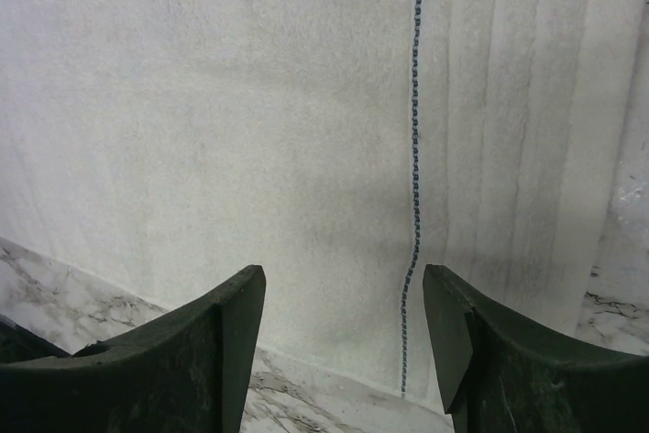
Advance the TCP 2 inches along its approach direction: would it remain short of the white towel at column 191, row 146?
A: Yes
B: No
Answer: A
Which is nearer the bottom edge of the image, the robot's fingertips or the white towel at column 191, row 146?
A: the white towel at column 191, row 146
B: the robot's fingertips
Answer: B
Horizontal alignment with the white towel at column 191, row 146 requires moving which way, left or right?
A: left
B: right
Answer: A
